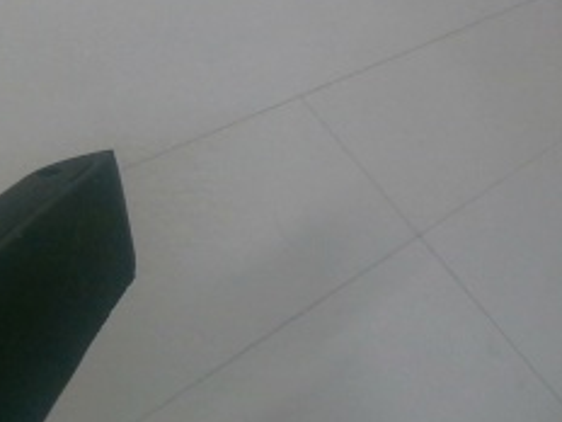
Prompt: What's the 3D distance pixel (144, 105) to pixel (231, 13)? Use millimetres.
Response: 79 mm.

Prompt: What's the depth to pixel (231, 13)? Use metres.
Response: 0.291 m.

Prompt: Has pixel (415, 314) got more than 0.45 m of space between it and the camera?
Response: No.

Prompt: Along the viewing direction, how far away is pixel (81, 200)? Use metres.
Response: 0.078 m.

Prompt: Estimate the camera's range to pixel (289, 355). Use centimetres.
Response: 19.7 cm.

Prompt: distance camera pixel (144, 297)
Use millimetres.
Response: 204 mm.

